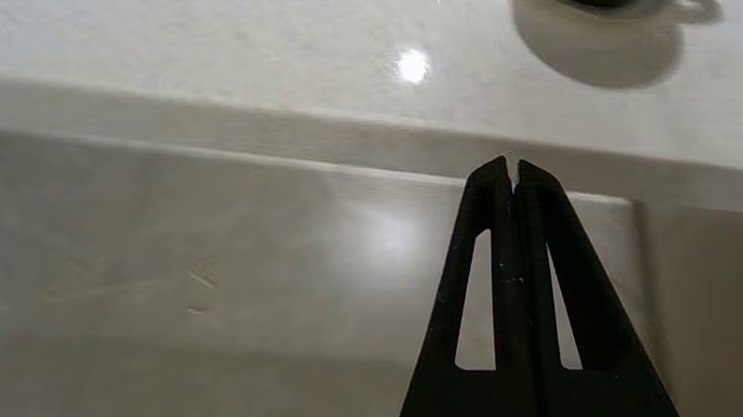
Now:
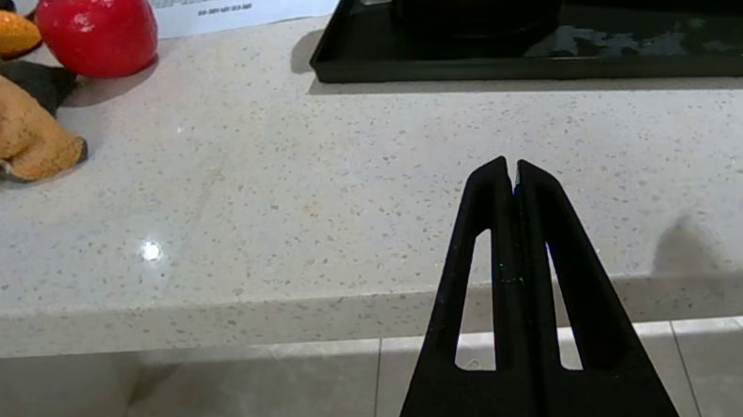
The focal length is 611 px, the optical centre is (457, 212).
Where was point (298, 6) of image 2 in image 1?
out of view
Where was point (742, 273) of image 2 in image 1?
[182, 102]
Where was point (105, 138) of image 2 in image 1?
out of view
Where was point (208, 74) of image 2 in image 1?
out of view
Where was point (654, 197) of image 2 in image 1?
out of view
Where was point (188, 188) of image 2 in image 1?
out of view
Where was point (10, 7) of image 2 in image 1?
out of view
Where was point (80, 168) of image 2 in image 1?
out of view
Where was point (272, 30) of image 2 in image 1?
out of view
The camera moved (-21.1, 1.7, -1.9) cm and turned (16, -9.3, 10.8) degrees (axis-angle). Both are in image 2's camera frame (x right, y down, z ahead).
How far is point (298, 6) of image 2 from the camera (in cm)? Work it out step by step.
Same point in image 1: out of view, so can't triangulate
Depth ≈ 52.4 cm
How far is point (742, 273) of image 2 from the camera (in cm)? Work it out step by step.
Same point in image 1: (182, 102)
Lens distortion: small
With the camera's turn undone = (182, 102) rotated by (-16, 9.3, -10.8) degrees = (295, 316)
Parallax in x = 295 - 742 = -447 px
Pixels from centre = 295 - 457 = -162 px
Depth = (focal length × move right - pixels from centre × move ahead) / parallax = (611 × (-21.1) - (-162) × (-1.9)) / (-447) = (-12892.1 - 307.8) / (-447) = -13199.9 / (-447) = 29.5 cm
